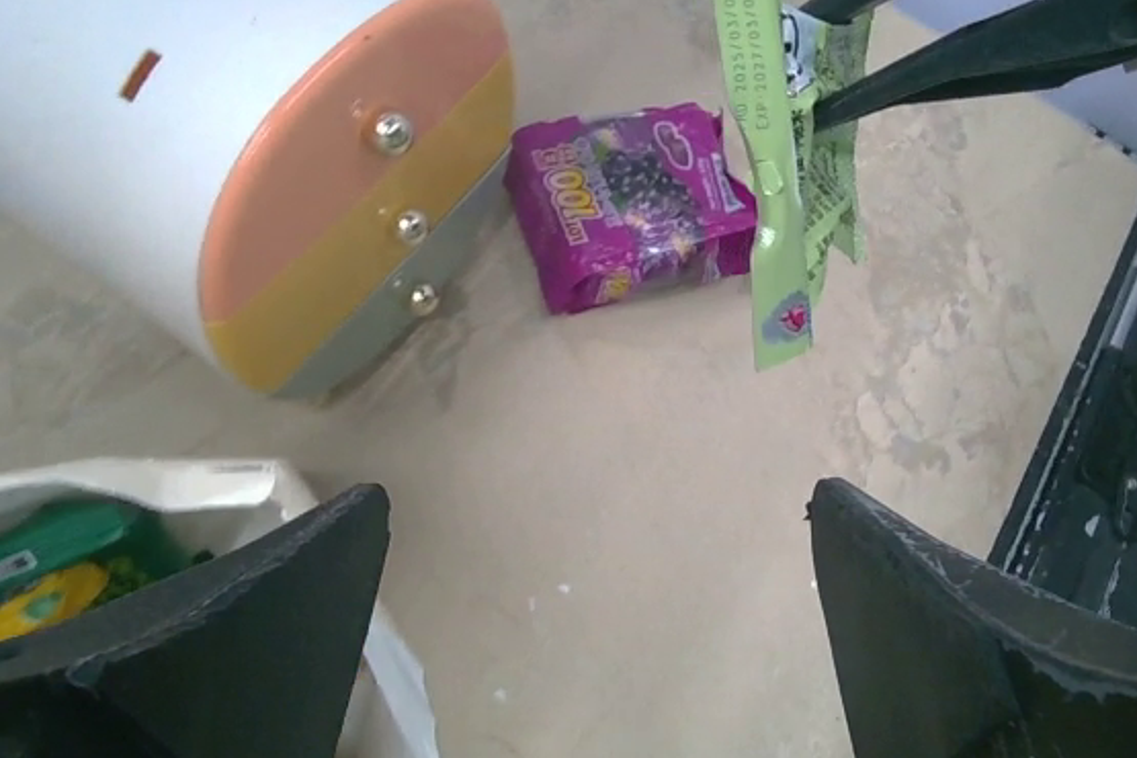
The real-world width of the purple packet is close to 16cm.
